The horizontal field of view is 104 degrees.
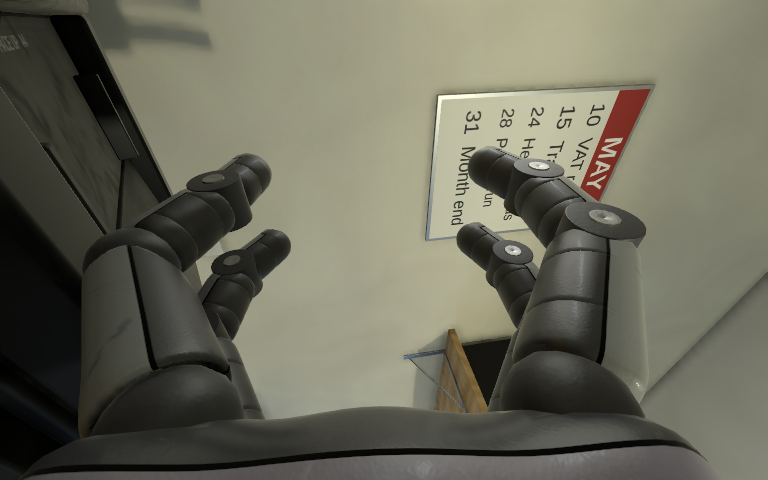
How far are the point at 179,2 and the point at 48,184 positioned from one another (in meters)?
0.510

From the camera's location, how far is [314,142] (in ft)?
1.885

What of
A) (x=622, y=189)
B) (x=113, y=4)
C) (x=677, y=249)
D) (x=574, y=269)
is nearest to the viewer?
(x=574, y=269)

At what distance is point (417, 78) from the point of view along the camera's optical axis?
21.17 inches

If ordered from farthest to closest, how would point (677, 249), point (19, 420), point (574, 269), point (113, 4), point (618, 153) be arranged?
1. point (677, 249)
2. point (618, 153)
3. point (113, 4)
4. point (19, 420)
5. point (574, 269)

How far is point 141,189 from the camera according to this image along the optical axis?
336mm

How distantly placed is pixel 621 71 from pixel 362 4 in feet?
1.686

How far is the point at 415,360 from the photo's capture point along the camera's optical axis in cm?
107.7

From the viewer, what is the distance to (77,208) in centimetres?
10.0

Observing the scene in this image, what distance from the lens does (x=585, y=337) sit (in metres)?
0.047

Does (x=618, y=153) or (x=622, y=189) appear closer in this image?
(x=618, y=153)

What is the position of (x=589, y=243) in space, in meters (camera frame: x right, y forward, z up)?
(0.045, 0.067, -0.001)

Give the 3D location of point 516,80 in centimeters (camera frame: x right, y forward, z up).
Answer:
(25.0, 56.7, 30.1)

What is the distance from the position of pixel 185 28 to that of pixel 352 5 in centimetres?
25.2

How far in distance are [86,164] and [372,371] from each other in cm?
102.1

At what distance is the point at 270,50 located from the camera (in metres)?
0.480

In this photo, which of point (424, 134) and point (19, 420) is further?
point (424, 134)

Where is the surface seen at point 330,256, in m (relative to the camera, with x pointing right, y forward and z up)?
(-0.132, 0.742, -0.041)

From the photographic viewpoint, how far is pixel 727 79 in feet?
2.077

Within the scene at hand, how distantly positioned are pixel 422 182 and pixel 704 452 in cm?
190.6

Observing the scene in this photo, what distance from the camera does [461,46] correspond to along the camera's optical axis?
51.9cm

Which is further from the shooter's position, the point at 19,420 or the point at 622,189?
the point at 622,189

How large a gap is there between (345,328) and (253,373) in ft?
1.149
